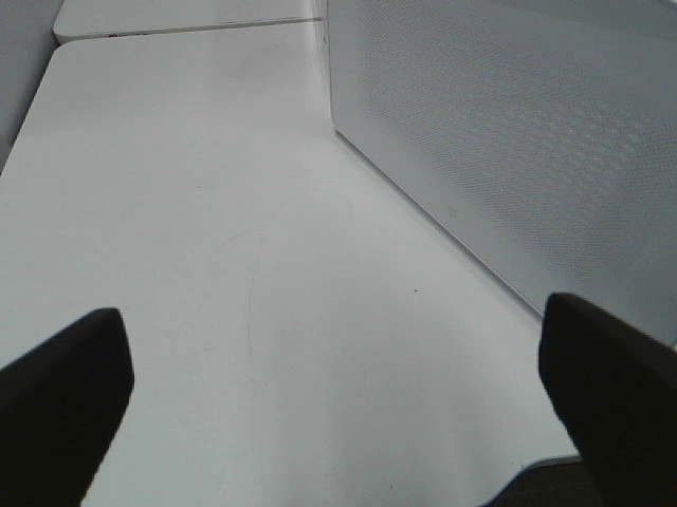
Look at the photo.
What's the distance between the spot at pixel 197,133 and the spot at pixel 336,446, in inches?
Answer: 14.6in
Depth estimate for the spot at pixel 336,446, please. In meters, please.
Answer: 0.353m
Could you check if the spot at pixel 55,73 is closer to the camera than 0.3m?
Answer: no
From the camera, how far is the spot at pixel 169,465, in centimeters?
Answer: 34.9cm
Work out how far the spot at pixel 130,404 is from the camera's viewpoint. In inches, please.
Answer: 14.9in
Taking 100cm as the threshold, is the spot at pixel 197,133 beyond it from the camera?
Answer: no
